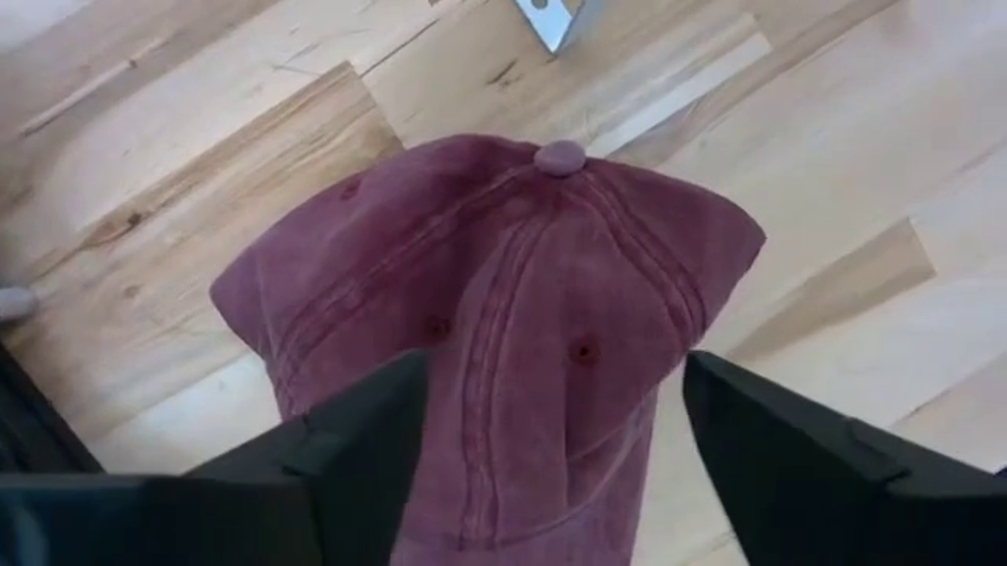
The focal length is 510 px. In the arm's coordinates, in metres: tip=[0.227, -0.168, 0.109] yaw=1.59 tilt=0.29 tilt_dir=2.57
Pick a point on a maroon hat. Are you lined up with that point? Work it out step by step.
Maroon hat: at (543, 261)
Where the gripper would land: (520, 339)
Error right in the image ≈ 0.008 m
Error up in the image ≈ 0.022 m
Image right, in the arm's axes = (cos(yaw), sin(yaw)) = (cos(1.59), sin(1.59)) = (-0.019, 1.000)
Image up, in the arm's axes = (-sin(yaw), cos(yaw)) = (-1.000, -0.019)
Move = error right × image right + error up × image up = 0.008 × (-0.019, 1.000) + 0.022 × (-1.000, -0.019) = (-0.022, 0.008) m
Goal = tip + move = (0.227, -0.168) + (-0.022, 0.008) = (0.205, -0.160) m
Distance to move = √((-0.022)² + 0.008²) = 0.023 m
Lined up (within 0.02 m)? 0.023 ≥ 0.02, so no
